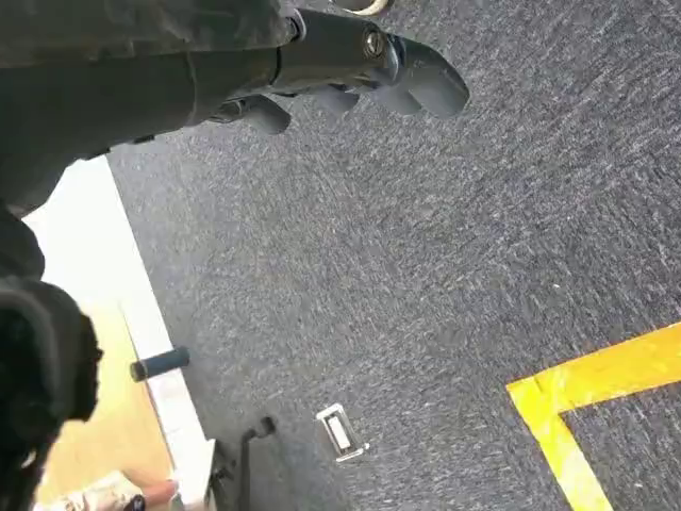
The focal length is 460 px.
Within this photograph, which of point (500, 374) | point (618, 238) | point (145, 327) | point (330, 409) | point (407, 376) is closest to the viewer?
point (618, 238)

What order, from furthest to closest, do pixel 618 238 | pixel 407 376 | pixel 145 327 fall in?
pixel 145 327
pixel 407 376
pixel 618 238

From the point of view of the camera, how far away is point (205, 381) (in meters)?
1.293

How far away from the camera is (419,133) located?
2.209 feet

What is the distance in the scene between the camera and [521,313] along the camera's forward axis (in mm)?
594

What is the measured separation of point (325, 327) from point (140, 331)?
0.859 meters

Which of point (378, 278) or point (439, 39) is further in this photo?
point (378, 278)

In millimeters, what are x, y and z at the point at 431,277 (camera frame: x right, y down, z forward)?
(136, 33, 691)

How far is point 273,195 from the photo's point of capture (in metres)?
0.949

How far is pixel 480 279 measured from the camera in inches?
24.89

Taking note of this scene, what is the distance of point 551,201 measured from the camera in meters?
0.548

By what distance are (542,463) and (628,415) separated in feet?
0.453

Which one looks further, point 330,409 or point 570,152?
point 330,409

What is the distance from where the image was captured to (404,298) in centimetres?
73.3

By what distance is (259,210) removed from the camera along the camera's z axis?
0.994m

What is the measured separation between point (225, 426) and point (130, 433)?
327 millimetres

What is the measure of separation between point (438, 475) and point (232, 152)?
77.3 cm

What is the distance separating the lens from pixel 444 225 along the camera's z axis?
0.663 m

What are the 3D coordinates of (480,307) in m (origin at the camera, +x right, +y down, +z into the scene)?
(0.193, 0.071, 0.637)

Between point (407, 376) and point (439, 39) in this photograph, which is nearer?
point (439, 39)

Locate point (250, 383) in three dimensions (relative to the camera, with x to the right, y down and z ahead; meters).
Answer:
(-0.218, 0.311, 1.120)

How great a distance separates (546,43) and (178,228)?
1.045 meters

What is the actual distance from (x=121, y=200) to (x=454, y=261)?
1320 mm
